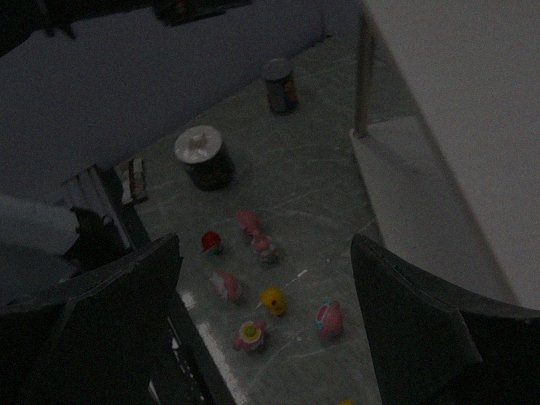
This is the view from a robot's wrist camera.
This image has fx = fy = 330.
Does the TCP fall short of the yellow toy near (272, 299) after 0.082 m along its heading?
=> yes
